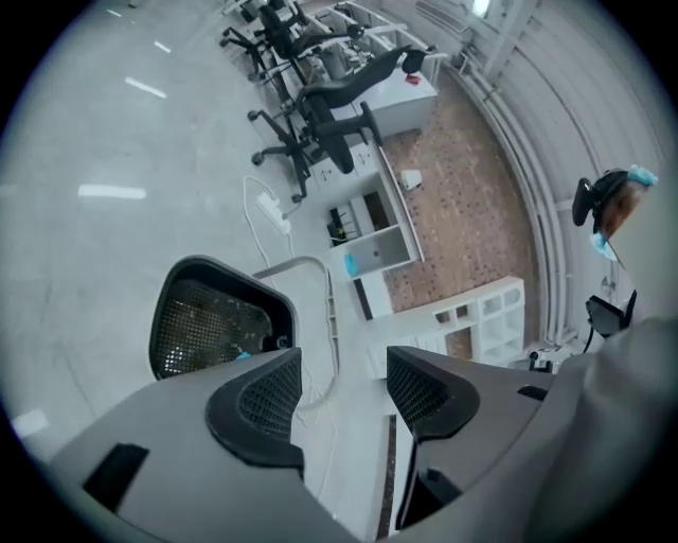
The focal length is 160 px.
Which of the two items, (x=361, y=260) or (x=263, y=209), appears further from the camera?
(x=361, y=260)

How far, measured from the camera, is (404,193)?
5.428 ft

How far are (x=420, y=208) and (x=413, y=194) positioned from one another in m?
0.175

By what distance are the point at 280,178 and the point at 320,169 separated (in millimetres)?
574

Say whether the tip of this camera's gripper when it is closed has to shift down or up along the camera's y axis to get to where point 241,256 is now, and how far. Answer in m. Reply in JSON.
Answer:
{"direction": "up", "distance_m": 0.102}

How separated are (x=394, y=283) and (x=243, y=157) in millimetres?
1785

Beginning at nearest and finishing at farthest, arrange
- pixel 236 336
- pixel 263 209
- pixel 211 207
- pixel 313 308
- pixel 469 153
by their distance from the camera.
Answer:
pixel 236 336
pixel 211 207
pixel 263 209
pixel 313 308
pixel 469 153

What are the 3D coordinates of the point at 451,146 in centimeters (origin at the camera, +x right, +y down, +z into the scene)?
(132.8, -148.9, 140.6)

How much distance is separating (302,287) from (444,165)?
6.670 ft

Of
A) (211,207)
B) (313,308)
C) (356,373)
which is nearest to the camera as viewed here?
(211,207)

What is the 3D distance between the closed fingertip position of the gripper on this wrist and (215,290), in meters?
0.279

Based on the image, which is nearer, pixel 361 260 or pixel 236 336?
pixel 236 336

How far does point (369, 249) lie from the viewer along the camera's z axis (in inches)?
67.54

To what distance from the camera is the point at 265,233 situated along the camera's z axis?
0.640m

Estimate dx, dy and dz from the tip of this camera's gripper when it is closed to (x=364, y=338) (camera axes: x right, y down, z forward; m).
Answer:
(0.225, 0.620, 1.384)

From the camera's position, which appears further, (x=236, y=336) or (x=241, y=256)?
(x=241, y=256)

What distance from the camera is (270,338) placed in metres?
0.329

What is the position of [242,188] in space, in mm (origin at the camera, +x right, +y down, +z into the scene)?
(-411, -341, 558)

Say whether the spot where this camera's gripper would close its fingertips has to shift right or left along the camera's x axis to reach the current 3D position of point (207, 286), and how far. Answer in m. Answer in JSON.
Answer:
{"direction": "left", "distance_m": 0.247}

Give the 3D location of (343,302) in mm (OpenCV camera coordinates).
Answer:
(21, 273, 1333)

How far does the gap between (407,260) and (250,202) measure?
1199 mm

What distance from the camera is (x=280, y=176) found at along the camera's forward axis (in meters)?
0.893

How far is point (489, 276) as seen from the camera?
1511mm

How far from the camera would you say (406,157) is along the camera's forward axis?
1.575m

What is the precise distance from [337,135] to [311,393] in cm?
123.0

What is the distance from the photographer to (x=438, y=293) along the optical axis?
1.712m

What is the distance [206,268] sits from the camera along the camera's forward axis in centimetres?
20.4
